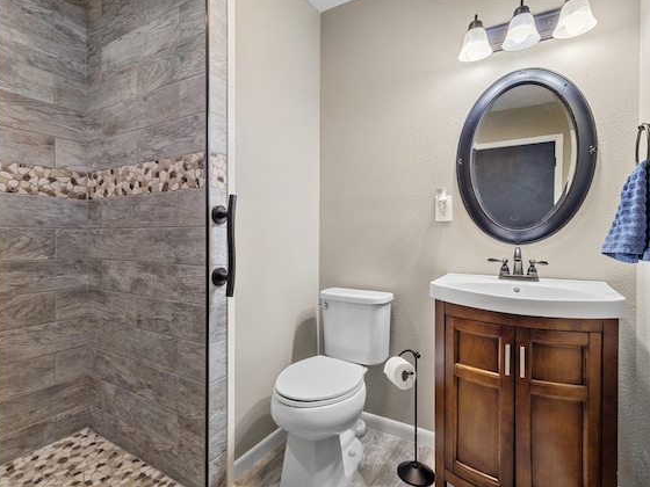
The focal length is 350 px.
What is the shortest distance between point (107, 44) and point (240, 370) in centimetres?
181

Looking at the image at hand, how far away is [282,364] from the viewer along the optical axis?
1.90 m

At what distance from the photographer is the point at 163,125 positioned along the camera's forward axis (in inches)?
60.4

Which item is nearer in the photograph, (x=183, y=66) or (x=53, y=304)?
(x=183, y=66)

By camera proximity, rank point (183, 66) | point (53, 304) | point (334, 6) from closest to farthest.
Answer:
point (183, 66) → point (53, 304) → point (334, 6)

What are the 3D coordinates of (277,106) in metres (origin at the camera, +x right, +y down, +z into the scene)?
(-0.26, -0.74, 1.86)

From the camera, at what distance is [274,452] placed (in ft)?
5.90

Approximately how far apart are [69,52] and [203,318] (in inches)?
64.9

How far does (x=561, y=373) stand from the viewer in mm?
1228

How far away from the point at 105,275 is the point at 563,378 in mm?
2085

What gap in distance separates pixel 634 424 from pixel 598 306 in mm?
729

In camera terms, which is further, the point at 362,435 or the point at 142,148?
the point at 362,435

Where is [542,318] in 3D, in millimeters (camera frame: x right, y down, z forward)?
(742, 256, 1227)

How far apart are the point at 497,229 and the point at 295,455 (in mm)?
1401

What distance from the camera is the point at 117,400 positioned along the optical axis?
174 cm

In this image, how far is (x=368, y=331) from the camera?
1.85m

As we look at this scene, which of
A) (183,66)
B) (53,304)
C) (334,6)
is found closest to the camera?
(183,66)

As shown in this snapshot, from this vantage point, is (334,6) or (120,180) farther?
(334,6)

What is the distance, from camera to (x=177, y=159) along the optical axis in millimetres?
1485

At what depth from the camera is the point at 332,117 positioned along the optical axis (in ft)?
7.18

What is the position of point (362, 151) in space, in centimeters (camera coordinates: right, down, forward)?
(22, -55, 209)

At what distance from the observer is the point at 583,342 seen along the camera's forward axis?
3.95ft

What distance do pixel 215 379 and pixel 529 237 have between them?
156 cm
